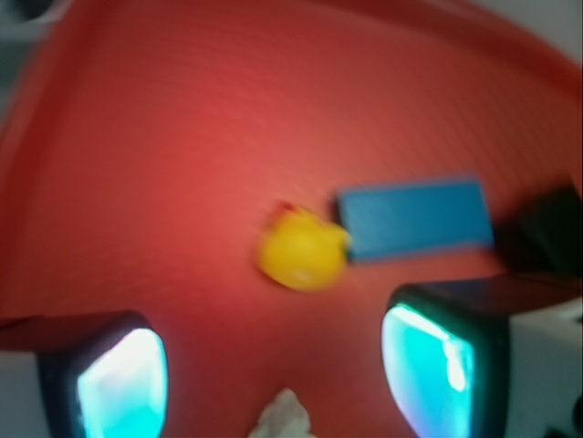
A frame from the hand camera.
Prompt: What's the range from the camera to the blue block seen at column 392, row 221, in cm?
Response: 12.5

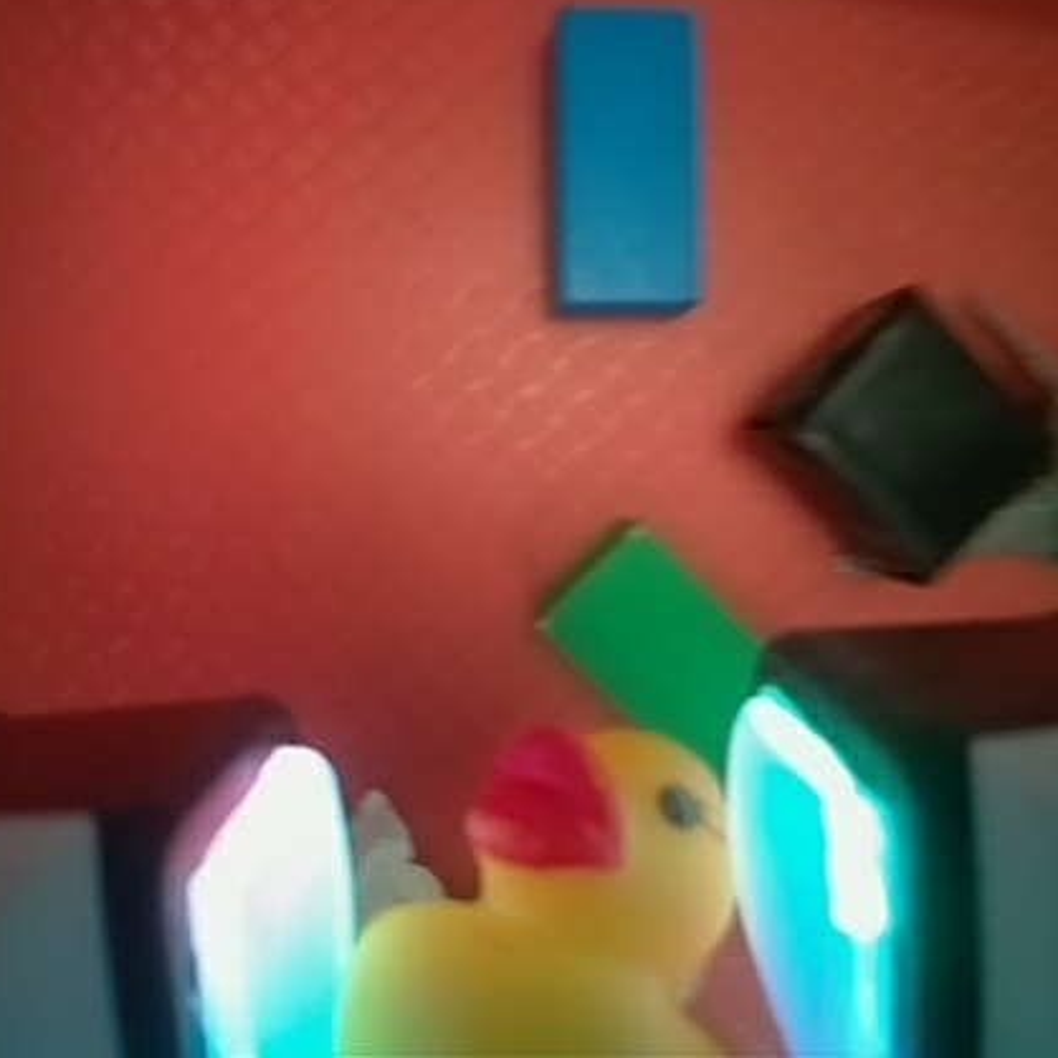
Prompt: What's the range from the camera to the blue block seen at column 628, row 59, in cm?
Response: 17.2

